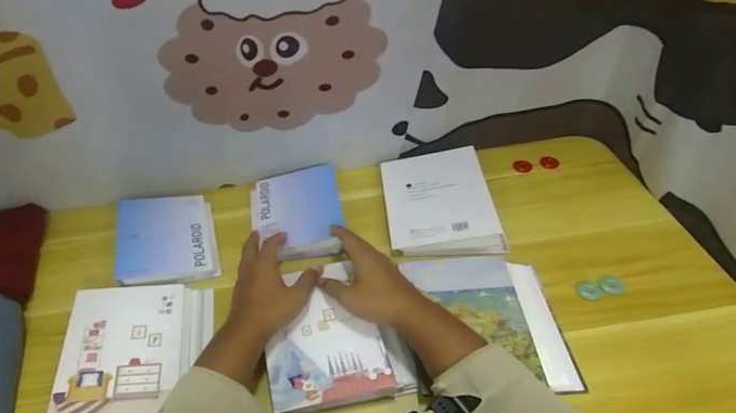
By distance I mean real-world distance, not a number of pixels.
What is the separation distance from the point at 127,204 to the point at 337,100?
1.095 feet

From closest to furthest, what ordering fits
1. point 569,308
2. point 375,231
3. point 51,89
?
point 51,89, point 569,308, point 375,231

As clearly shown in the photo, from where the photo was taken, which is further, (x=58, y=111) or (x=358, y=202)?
(x=358, y=202)

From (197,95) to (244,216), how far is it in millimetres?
214

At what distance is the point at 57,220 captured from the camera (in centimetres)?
73.1

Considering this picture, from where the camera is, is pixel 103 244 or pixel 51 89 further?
pixel 103 244

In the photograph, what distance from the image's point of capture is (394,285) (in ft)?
1.803

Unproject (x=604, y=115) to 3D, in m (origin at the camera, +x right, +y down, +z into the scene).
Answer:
(0.355, -0.154, 0.817)

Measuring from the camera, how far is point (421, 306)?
533 mm

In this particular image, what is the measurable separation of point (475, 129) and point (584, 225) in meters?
0.221

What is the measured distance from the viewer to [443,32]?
0.626 m

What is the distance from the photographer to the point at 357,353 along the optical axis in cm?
55.1

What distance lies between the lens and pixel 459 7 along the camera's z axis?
1.981 ft

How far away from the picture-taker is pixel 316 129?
2.331 feet

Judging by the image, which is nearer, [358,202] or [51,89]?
[51,89]

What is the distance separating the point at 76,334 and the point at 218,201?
289 mm

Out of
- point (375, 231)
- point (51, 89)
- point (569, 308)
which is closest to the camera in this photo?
point (51, 89)

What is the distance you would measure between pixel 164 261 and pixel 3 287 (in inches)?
7.93

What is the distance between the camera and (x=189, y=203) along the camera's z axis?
71.4cm

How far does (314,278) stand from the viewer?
23.87 inches

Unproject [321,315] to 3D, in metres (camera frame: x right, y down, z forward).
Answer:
(-0.054, 0.138, 0.584)

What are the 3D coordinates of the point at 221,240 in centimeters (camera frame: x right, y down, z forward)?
(-20.5, 5.3, 69.6)

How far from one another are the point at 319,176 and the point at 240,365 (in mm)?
325
